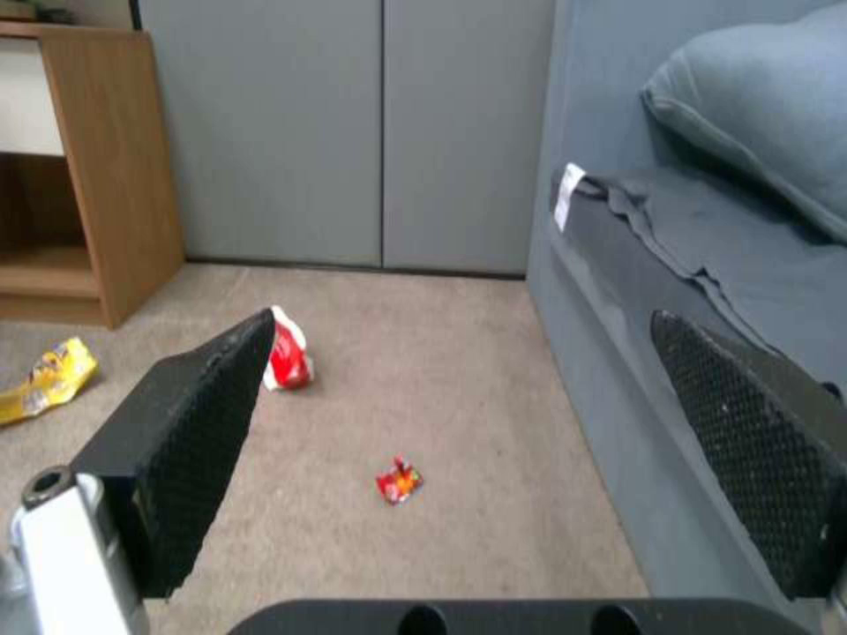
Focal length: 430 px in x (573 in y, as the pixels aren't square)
<question>From this vantage point, how far off is the small red wrapper located at (399, 481)?
[A] 65 cm
[B] 173 cm
[C] 106 cm</question>
<answer>A</answer>
<question>I'd like to know which is nearer the camera: the yellow wrapper located at (48, 379) or the sofa.
[A] the yellow wrapper
[B] the sofa</question>
<answer>B</answer>
<question>Is the small red wrapper located at (399, 481)'s width under 10 cm?
[A] Yes
[B] No</question>
<answer>A</answer>
